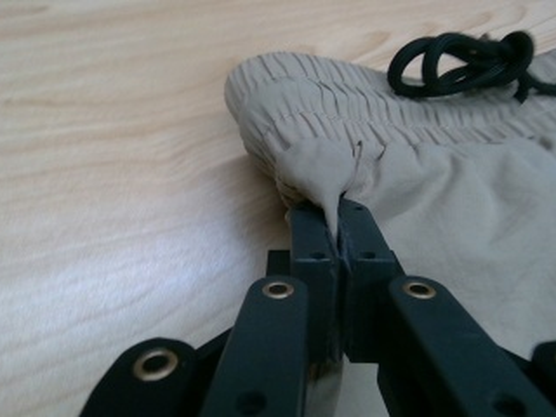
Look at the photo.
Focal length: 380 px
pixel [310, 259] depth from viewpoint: 3.1 in
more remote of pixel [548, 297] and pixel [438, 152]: pixel [438, 152]
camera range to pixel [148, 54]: 7.0 in
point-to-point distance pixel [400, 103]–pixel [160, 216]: 4.8 in
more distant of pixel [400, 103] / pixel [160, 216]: pixel [400, 103]
